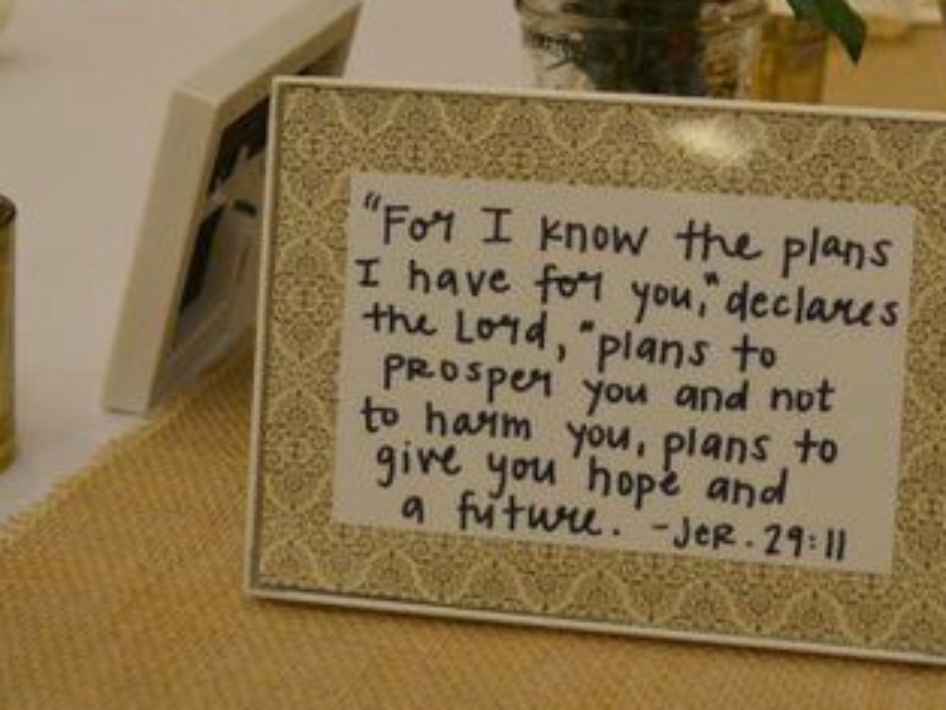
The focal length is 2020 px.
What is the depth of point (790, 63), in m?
1.083
